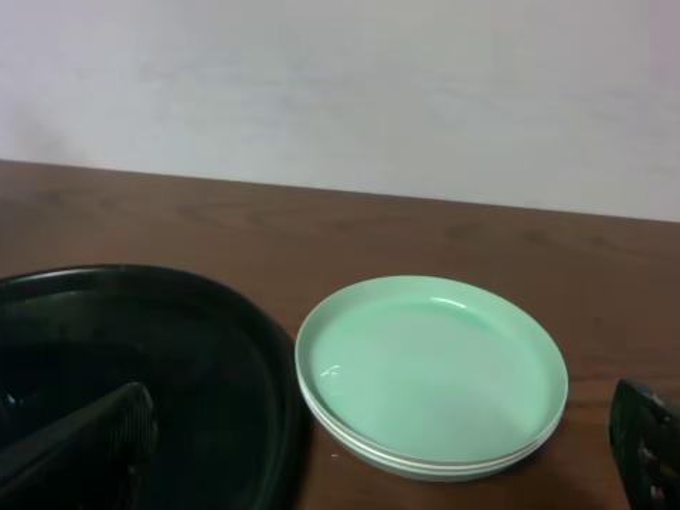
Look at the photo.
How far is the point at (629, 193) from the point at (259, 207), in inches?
18.3 in
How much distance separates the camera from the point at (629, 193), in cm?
54.6 cm
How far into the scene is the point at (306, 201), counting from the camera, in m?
0.605 m
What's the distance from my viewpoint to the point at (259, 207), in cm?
58.8 cm
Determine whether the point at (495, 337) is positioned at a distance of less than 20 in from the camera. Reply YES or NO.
YES
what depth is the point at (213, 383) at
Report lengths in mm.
327 mm
